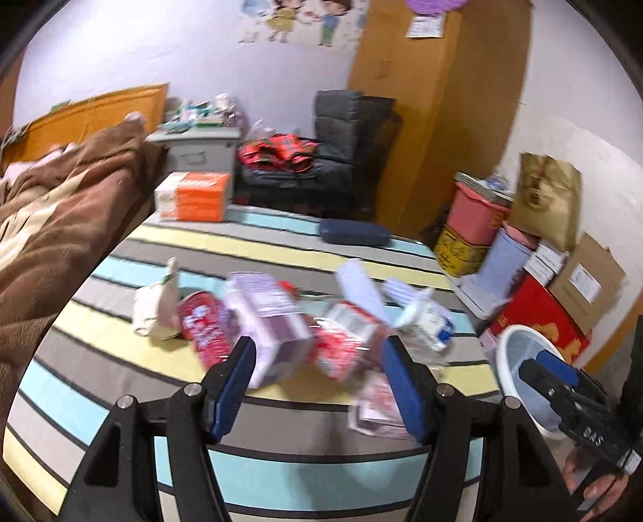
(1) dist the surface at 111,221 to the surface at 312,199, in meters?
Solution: About 0.692m
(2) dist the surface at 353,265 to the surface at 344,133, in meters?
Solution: About 0.720m
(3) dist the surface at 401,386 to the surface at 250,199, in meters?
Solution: About 0.869m
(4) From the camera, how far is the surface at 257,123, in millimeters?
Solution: About 985mm
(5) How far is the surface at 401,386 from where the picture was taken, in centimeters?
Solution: About 8.3cm
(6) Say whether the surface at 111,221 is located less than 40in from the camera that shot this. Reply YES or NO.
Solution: YES
